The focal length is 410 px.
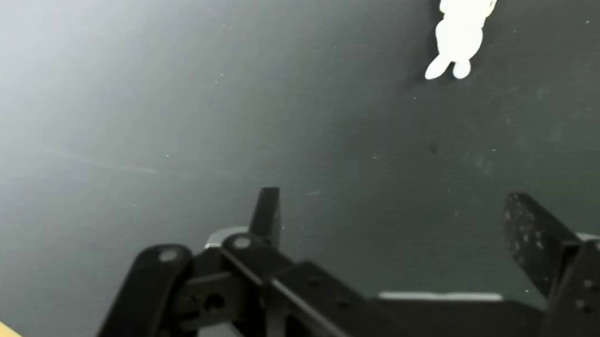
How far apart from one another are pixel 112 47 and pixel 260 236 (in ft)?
0.943

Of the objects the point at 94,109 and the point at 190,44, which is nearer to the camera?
the point at 190,44

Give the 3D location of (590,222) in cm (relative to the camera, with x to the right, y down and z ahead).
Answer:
(28.2, 5.3, 39.4)

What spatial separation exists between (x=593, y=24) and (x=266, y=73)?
256mm

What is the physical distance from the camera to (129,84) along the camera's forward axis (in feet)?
1.180

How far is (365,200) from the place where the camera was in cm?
40.1

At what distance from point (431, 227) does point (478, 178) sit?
0.068m

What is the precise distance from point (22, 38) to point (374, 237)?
0.359 m

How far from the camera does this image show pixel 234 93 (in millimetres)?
356

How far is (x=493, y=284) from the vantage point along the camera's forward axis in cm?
44.4

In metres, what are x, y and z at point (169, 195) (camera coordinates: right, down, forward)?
(-0.129, 0.026, 0.415)

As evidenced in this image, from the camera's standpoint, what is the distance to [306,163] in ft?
1.263

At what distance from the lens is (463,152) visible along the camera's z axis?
36.7 cm

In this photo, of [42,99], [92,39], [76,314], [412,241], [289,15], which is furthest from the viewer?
[76,314]

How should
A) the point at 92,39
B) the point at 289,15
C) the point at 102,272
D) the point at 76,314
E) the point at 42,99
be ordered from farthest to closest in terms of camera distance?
the point at 76,314 > the point at 102,272 > the point at 42,99 > the point at 92,39 > the point at 289,15

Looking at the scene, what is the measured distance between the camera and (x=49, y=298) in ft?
1.648

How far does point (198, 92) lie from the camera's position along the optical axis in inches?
14.08

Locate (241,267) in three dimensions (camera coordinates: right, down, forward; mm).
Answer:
(-15, 25, 108)

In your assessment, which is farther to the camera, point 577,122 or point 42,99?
point 42,99

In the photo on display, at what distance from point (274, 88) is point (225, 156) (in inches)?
3.23

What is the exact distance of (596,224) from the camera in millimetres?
394

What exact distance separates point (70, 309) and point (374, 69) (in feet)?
1.478

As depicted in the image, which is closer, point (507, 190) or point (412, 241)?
point (507, 190)
